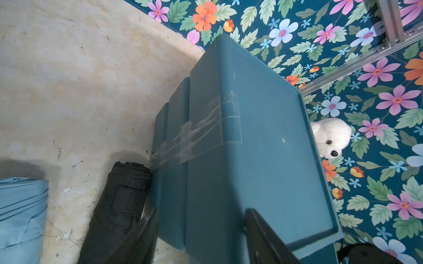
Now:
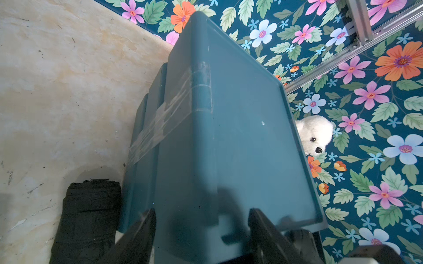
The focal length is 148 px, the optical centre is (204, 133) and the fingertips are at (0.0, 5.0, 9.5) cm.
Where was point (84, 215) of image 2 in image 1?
[124, 189]
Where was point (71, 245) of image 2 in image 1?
[110, 211]
